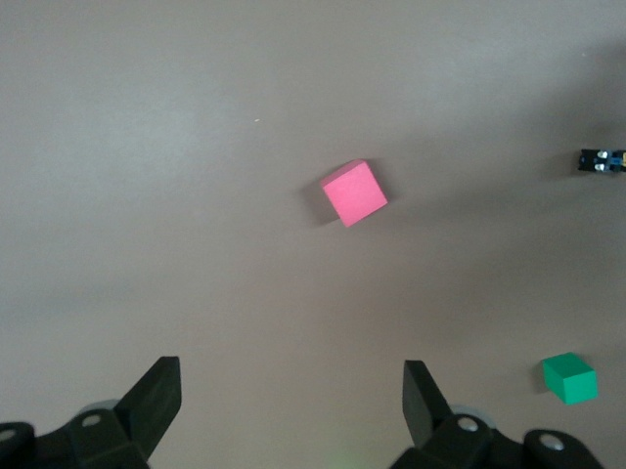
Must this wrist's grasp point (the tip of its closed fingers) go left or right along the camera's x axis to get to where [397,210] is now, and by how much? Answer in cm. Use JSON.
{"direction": "right", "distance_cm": 12.5}

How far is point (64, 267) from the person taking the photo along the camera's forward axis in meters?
0.53

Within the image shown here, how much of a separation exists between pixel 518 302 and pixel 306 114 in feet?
1.39

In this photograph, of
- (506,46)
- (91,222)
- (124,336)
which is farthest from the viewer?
(124,336)

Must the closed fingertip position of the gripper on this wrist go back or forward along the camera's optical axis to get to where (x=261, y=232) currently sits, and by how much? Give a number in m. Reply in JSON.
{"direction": "forward", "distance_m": 0.367}

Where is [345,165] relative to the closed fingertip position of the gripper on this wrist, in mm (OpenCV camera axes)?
(50, -160, 342)

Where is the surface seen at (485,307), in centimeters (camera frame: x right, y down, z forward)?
(25.9, 10.5, 57.7)

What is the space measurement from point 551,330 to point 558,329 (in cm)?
1.1

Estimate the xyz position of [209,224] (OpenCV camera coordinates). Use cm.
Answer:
(-14.7, -2.0, 52.5)

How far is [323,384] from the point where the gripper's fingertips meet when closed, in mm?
467

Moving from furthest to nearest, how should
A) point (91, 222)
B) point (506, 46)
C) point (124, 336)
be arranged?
point (124, 336) > point (91, 222) > point (506, 46)

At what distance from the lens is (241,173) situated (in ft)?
1.67

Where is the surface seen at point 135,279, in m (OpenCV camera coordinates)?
(-0.259, 0.059, 0.540)

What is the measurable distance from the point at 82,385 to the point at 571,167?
792 millimetres

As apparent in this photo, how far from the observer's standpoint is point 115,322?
556 millimetres

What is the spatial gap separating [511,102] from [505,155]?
0.07m

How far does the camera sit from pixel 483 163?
20.49 inches

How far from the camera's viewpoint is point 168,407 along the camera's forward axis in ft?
0.46

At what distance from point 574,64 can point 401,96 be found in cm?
23.1

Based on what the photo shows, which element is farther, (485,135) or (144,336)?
(144,336)

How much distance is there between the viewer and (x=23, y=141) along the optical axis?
1.589 feet

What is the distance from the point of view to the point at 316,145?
50.4 cm

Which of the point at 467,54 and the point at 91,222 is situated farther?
the point at 91,222

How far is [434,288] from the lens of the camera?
1.856 ft

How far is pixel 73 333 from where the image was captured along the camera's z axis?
0.56 meters

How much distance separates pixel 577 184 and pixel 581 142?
0.191 feet
